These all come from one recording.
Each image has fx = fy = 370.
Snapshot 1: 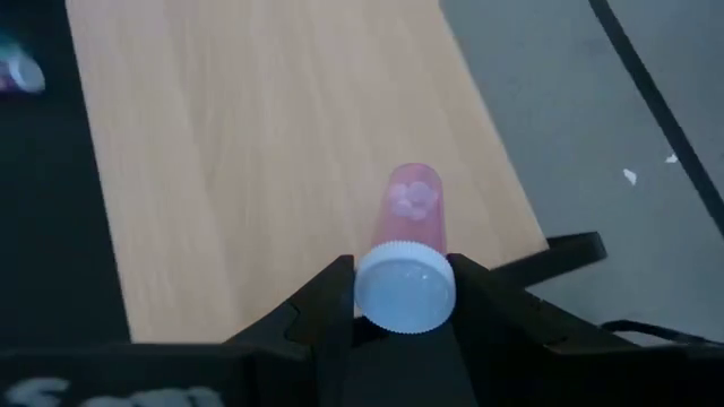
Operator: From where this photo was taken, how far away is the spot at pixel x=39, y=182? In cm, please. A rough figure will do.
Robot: 32 cm.
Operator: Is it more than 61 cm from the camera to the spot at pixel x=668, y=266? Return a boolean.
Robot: True
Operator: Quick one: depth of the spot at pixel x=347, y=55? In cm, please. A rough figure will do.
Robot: 20 cm.
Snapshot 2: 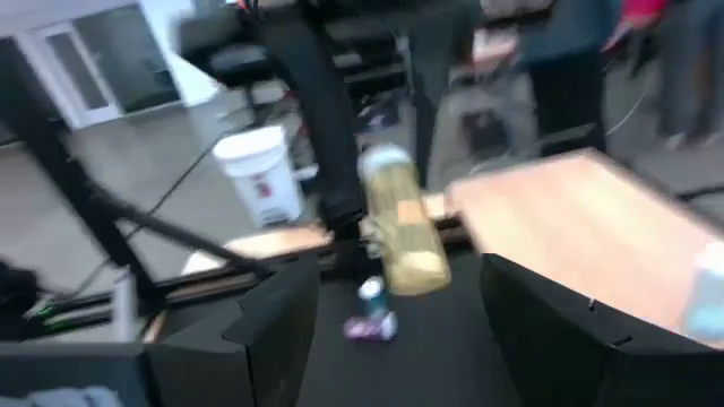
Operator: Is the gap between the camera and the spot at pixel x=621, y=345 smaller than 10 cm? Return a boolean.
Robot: True
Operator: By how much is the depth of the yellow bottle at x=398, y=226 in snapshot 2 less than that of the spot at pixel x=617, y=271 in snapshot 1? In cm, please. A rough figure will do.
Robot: 100 cm.
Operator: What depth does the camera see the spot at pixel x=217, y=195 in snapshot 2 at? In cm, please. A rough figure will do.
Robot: 313 cm.
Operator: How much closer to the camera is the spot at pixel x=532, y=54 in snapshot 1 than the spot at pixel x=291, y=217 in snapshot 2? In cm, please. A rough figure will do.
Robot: 121 cm.
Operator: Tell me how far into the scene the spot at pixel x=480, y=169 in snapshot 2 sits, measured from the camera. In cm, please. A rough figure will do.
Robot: 259 cm.
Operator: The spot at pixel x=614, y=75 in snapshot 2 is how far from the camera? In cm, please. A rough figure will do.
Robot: 353 cm.
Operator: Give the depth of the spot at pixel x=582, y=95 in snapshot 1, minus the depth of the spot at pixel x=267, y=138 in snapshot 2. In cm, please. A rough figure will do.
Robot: -97 cm.
